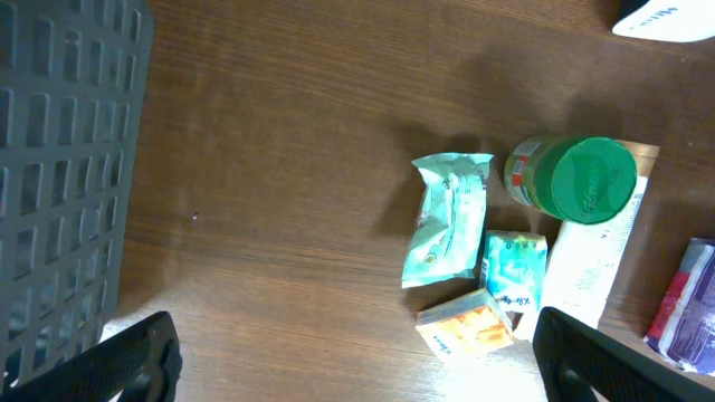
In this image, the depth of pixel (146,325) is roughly 0.084 m.
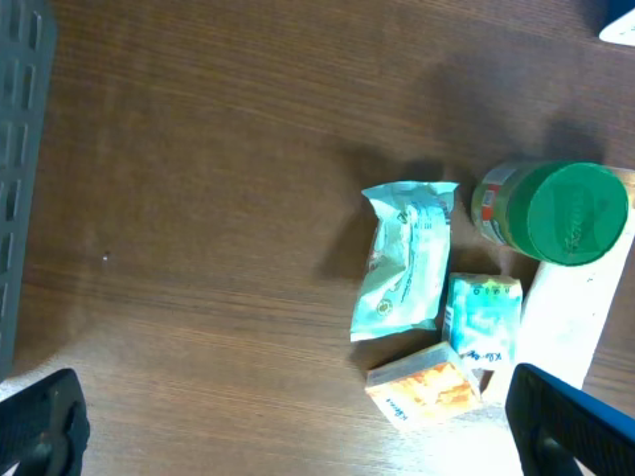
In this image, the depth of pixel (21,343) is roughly 0.342 m.
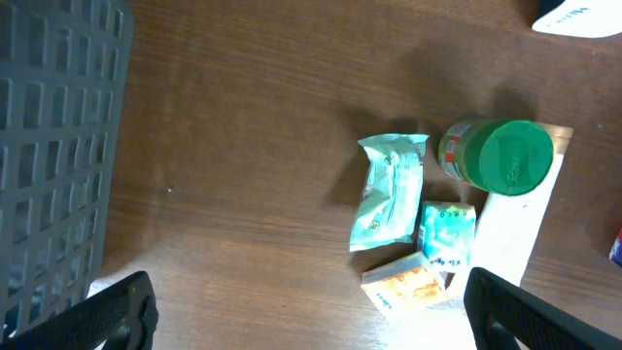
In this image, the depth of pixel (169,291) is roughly 0.363 m.
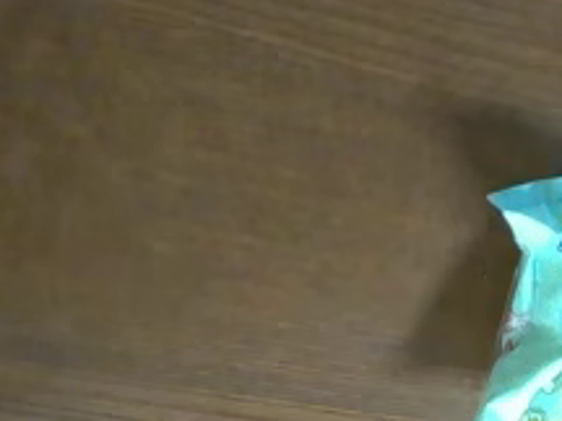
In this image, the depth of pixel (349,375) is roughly 0.346 m.
